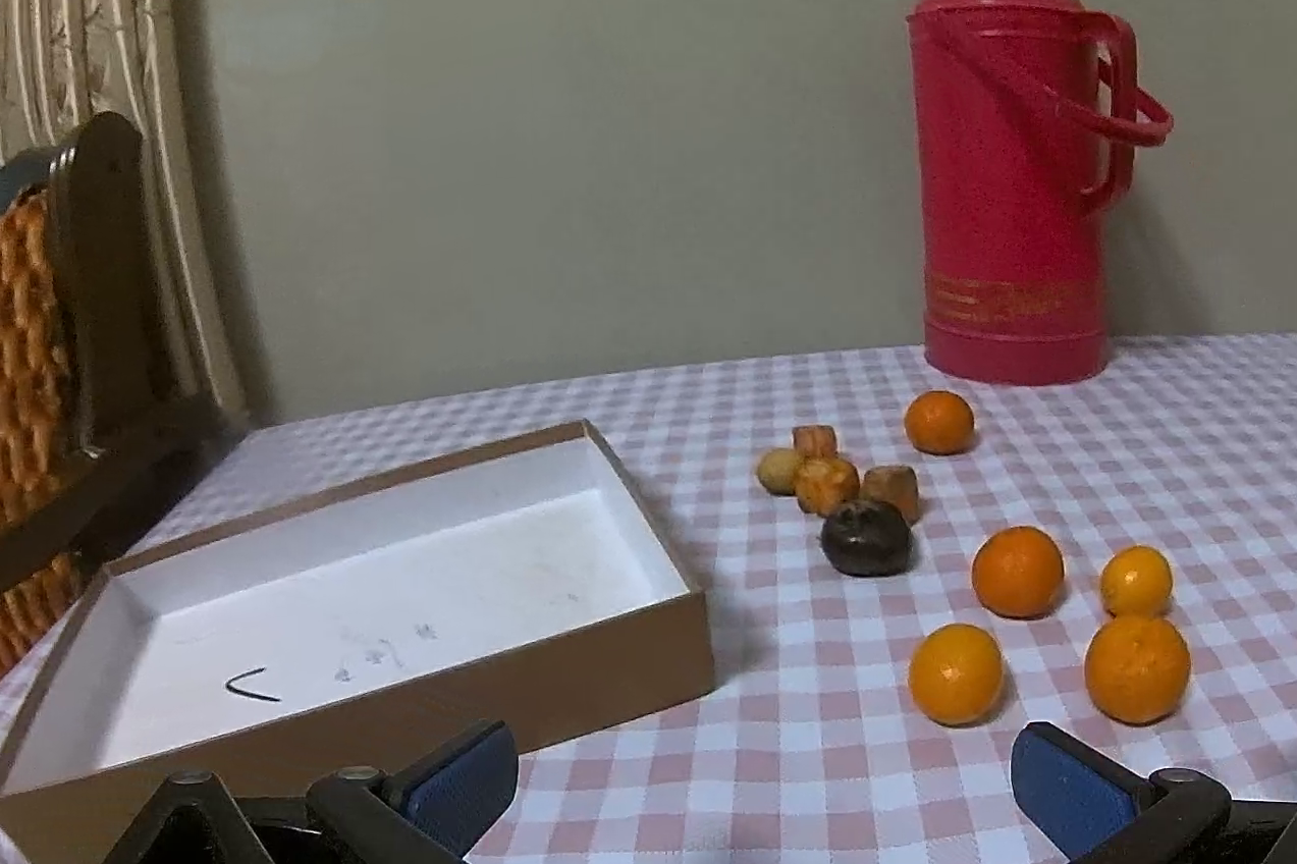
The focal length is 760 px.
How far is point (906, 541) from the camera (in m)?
0.344
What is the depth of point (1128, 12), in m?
0.512
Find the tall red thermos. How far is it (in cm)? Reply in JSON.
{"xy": [1017, 157], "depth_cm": 46.5}
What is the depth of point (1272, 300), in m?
0.633
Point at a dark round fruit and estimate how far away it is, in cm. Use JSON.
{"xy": [866, 539], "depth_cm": 33.8}
